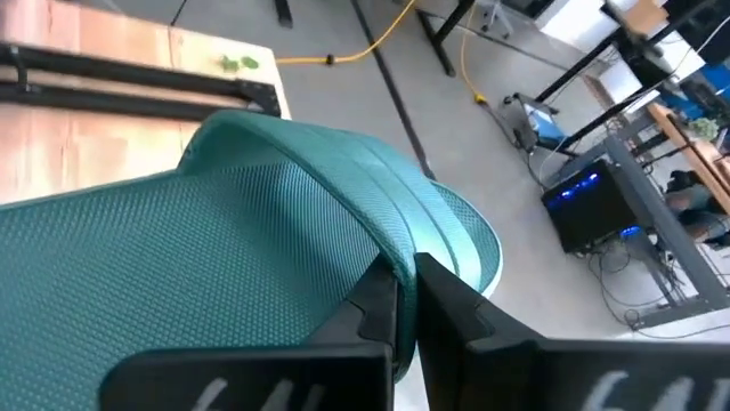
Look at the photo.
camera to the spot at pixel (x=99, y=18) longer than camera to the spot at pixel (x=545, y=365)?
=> Yes.
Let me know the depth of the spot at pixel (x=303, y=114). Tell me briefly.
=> That's 196 cm.
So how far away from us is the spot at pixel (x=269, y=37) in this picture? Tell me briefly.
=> Close to 212 cm.
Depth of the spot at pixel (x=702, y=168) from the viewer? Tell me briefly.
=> It's about 216 cm away.
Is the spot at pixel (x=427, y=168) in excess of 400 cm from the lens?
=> No.
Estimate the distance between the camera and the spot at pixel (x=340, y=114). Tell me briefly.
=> That's 211 cm.
